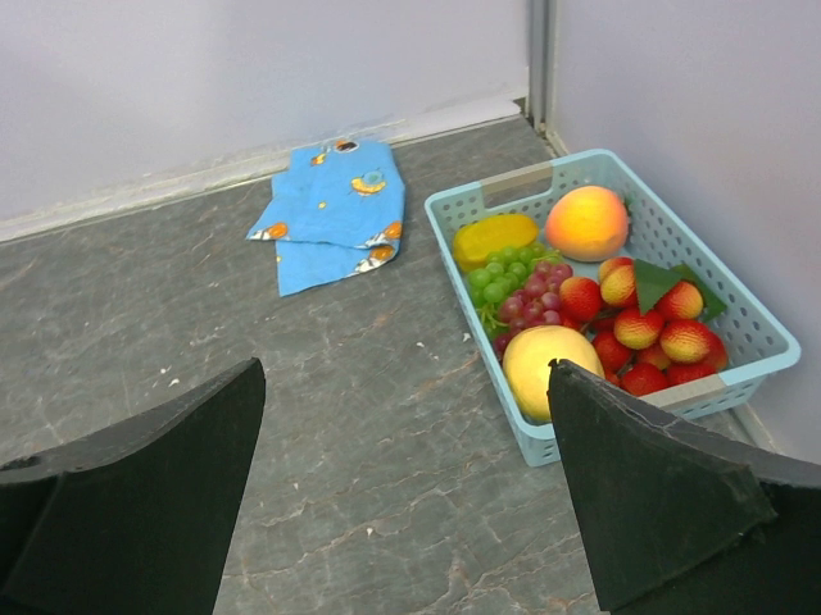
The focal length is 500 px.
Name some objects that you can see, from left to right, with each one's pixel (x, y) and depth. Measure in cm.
blue cloth: [336, 213]; 66.1 cm
yellow mango: [472, 244]; 52.6 cm
yellow round fruit: [526, 367]; 36.9 cm
orange peach: [580, 299]; 42.8 cm
yellow round fruit: [590, 224]; 49.3 cm
orange peach: [608, 265]; 43.7 cm
orange peach: [613, 355]; 42.4 cm
orange peach: [618, 288]; 40.6 cm
orange peach: [634, 329]; 40.4 cm
orange peach: [643, 378]; 40.6 cm
orange peach: [653, 354]; 41.5 cm
orange peach: [684, 341]; 38.7 cm
orange peach: [684, 301]; 40.1 cm
light blue plastic basket: [758, 345]; 37.8 cm

